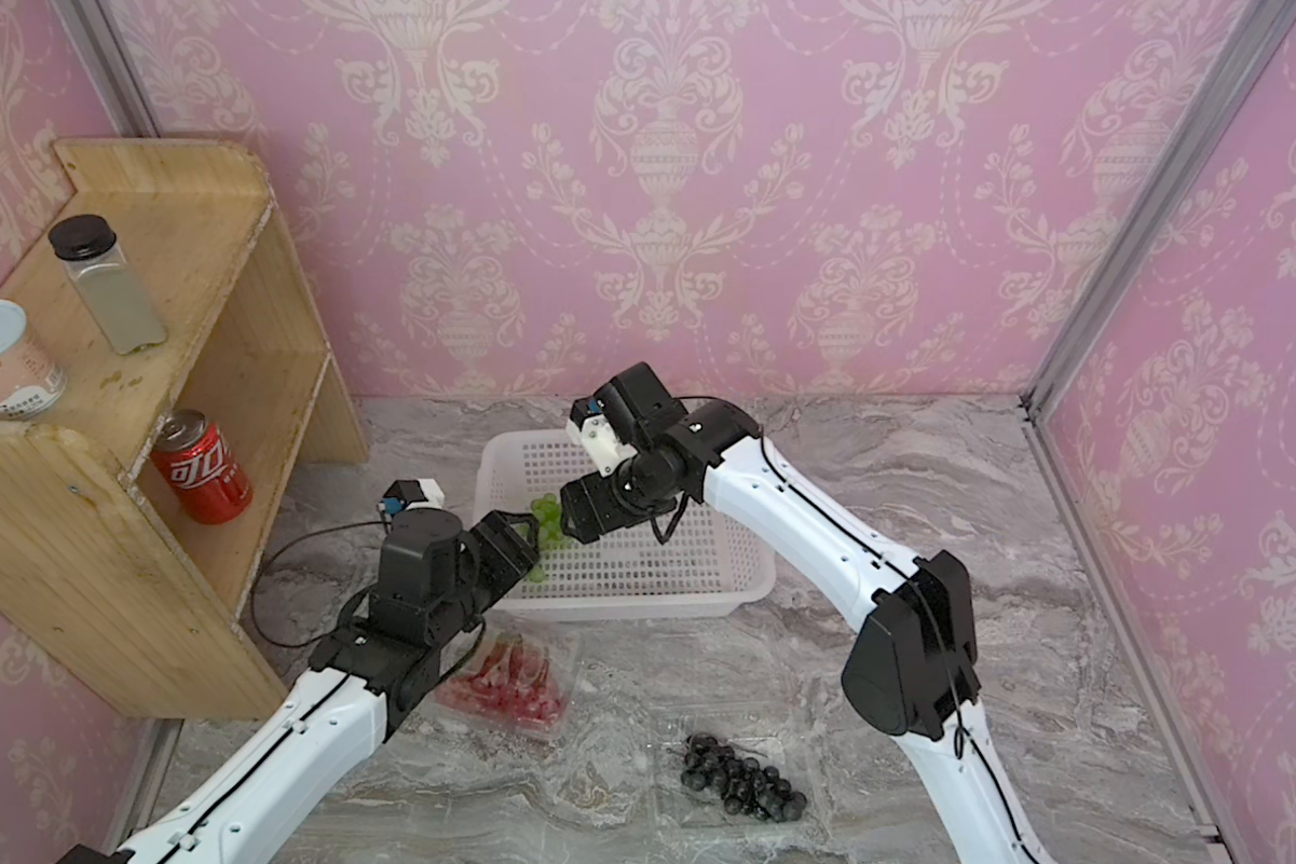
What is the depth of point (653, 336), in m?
1.173
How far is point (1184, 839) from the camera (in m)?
0.830
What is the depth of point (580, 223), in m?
1.026
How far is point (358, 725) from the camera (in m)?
0.552
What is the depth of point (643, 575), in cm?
102.7
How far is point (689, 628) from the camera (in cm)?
98.5
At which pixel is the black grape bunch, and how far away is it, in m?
(745, 786), 0.833 m
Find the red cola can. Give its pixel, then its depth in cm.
(209, 484), 77.2 cm
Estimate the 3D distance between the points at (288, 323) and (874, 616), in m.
0.747
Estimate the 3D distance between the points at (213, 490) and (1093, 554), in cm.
110.6
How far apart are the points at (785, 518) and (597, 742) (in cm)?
40.7
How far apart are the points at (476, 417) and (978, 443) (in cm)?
74.6
